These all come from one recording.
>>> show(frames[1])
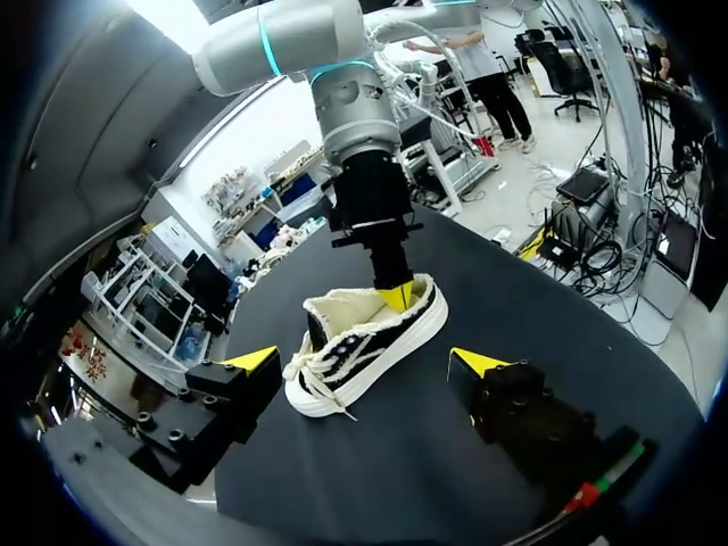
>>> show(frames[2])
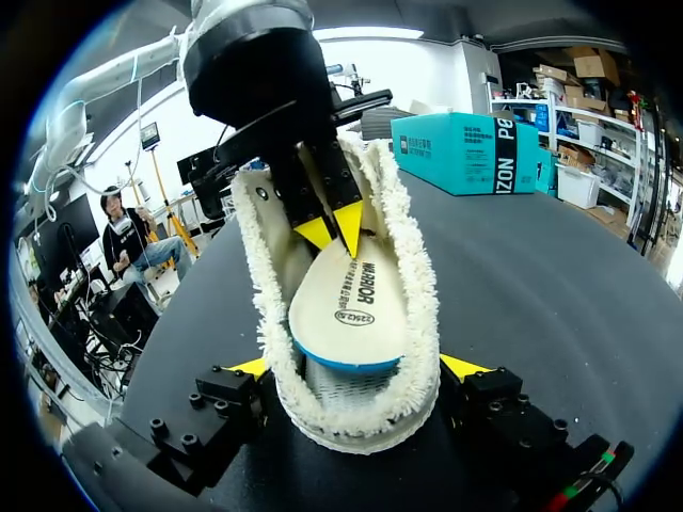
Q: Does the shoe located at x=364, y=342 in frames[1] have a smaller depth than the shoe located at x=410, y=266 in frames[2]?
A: No.
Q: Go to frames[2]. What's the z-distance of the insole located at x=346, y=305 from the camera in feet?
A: 0.3 feet.
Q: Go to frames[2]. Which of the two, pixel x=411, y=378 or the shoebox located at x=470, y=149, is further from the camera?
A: The shoebox located at x=470, y=149.
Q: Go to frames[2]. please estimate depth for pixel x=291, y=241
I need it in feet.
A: 0.4 feet.
